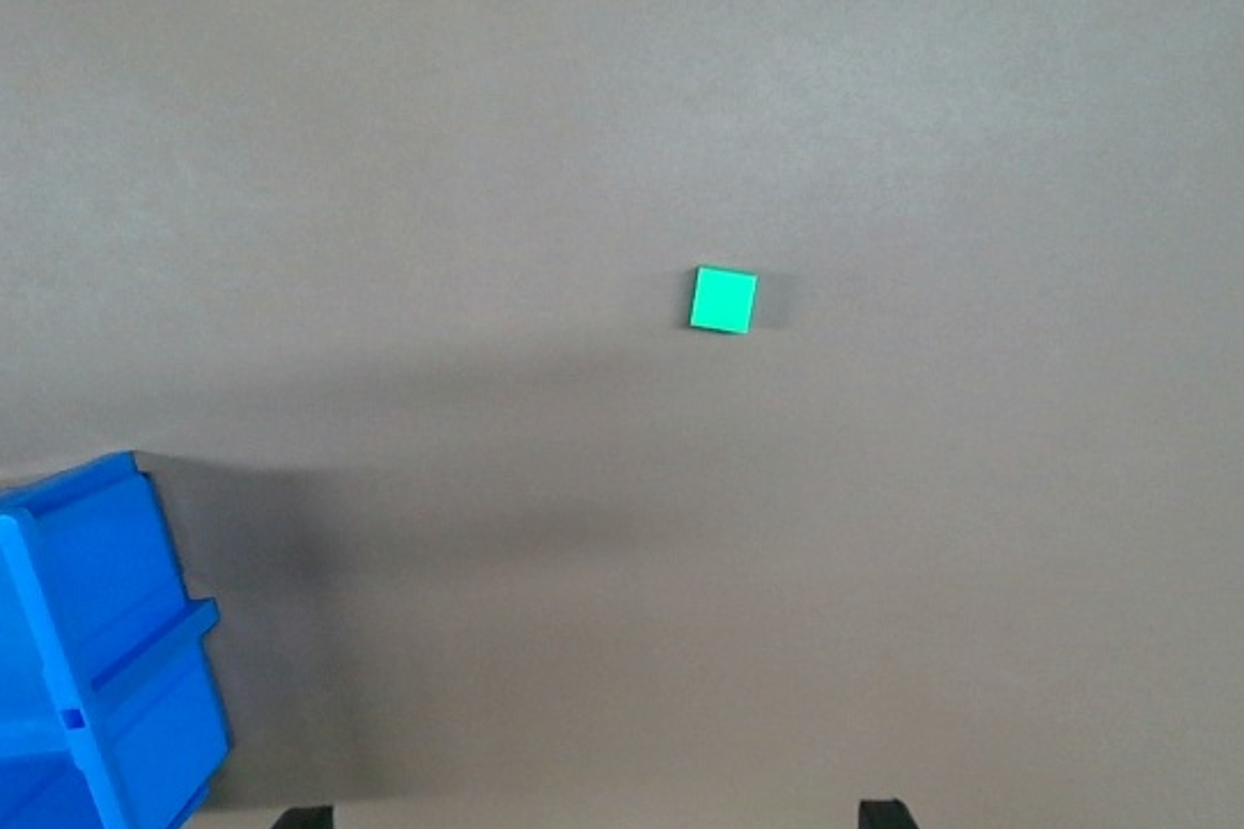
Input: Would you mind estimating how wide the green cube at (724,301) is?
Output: 40mm
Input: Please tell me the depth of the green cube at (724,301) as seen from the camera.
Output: 538mm
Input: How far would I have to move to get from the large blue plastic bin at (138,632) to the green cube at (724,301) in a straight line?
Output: 437mm
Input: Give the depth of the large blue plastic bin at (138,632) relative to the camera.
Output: 581mm
